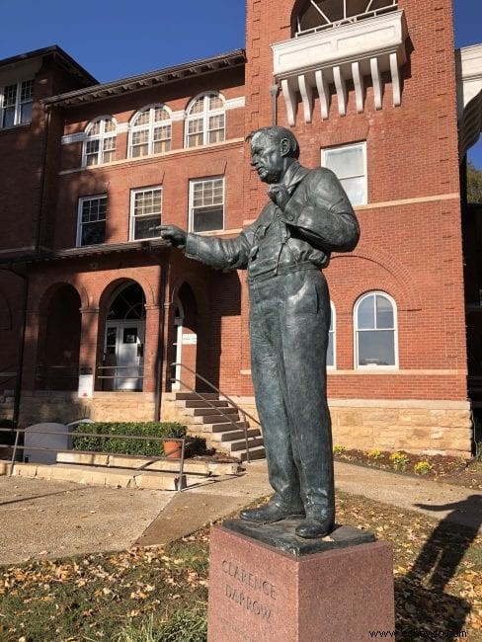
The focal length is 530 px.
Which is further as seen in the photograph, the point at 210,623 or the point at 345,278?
the point at 345,278

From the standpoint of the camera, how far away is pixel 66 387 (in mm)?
18000

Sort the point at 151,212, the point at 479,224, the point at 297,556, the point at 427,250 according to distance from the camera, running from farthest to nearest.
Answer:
1. the point at 479,224
2. the point at 151,212
3. the point at 427,250
4. the point at 297,556

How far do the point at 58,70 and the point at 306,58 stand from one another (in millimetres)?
10712

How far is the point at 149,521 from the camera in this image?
6785mm

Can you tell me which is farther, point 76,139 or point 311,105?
point 76,139

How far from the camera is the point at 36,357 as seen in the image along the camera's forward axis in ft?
53.0

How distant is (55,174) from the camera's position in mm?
20000

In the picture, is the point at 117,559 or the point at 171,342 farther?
the point at 171,342

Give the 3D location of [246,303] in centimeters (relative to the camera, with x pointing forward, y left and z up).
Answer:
(1561, -16, 51)

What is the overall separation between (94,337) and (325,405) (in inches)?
525

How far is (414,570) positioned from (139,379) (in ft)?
44.4

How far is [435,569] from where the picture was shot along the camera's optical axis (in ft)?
17.4

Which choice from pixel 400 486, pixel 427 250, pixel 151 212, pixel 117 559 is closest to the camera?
pixel 117 559

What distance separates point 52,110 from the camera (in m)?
19.9

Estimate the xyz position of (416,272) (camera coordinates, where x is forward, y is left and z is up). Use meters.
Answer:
(13.46, -4.48, 1.25)

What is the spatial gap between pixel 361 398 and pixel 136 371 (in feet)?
25.1

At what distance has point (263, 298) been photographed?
3.24 metres

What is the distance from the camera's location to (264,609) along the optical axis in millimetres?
2619

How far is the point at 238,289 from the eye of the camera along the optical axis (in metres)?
16.5

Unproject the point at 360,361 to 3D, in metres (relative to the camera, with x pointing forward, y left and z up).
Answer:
(14.00, -3.17, -1.06)

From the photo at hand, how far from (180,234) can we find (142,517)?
484 cm

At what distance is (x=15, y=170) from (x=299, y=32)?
11.6 meters
